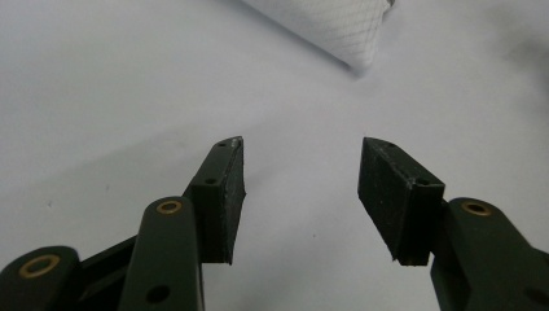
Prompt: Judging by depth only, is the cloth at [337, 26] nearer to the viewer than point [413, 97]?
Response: Yes.

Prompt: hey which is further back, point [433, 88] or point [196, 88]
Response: Point [433, 88].

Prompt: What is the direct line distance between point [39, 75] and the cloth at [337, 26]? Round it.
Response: ~16 centimeters.

